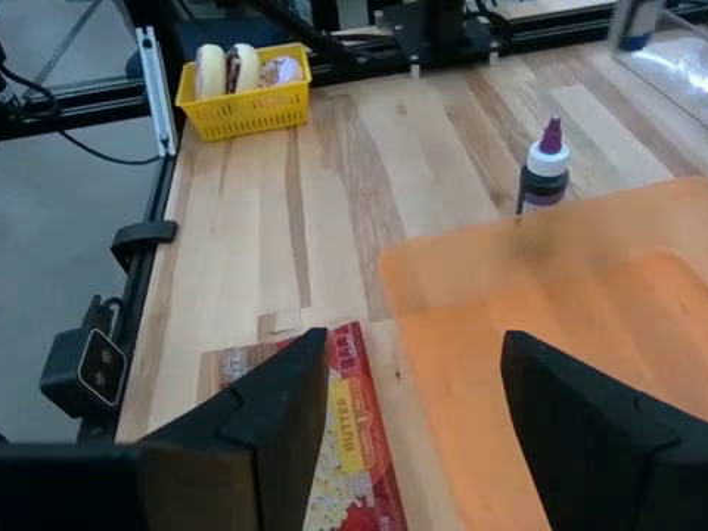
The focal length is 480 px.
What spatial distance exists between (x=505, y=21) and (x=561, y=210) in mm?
445

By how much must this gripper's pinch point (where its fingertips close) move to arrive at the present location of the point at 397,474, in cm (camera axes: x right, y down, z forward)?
(1.2, 10.8, 17.9)

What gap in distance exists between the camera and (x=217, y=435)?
0.061 meters

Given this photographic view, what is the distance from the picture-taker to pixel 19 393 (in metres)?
1.427

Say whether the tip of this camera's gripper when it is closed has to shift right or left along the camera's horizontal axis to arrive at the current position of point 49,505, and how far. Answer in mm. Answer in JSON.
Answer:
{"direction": "left", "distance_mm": 37}

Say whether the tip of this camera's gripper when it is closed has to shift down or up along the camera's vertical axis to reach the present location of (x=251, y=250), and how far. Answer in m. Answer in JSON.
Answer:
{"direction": "up", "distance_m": 0.033}

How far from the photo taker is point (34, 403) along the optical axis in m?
1.395

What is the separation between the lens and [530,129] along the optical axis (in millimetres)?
526

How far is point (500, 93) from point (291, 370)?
1.927 feet

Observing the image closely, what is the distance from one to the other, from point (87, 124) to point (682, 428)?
758mm

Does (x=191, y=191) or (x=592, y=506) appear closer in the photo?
(x=592, y=506)

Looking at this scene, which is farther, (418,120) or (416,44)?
(416,44)

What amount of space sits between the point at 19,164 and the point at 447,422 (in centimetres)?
272.9

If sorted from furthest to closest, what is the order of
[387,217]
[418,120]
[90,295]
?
[90,295] > [418,120] > [387,217]

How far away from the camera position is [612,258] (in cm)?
38.0

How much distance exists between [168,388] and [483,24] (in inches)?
24.13

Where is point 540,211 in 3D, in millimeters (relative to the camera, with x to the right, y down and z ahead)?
(133, -38, 334)

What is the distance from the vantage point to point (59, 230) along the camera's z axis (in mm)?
1951

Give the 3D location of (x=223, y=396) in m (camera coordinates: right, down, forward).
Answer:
(-0.020, 0.020, 0.073)

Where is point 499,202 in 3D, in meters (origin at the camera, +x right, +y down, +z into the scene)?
(0.138, -0.059, 0.448)

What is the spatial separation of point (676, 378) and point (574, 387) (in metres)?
0.299

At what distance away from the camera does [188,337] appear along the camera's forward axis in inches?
15.03

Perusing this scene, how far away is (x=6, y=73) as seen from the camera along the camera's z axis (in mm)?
645

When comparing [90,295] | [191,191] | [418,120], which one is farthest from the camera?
[90,295]

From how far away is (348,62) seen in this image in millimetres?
642

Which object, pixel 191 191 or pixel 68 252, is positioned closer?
pixel 191 191

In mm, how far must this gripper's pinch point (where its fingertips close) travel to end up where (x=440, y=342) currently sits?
248
